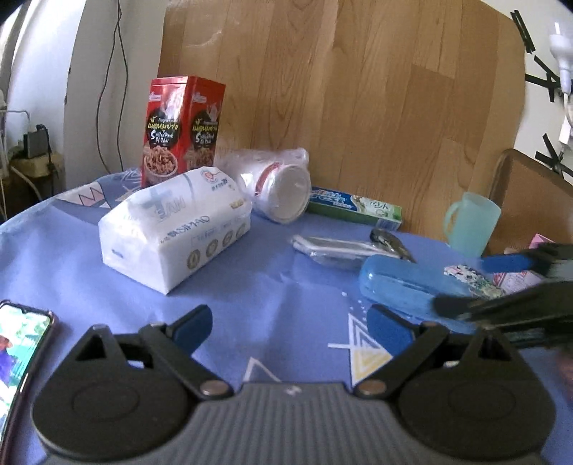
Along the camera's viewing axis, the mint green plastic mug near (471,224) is 38.5 cm out.
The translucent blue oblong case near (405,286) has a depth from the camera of 21.9 cm.
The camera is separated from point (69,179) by 41.6 cm.
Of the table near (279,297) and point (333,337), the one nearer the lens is point (333,337).
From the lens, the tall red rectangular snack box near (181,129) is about 30.5 cm away.
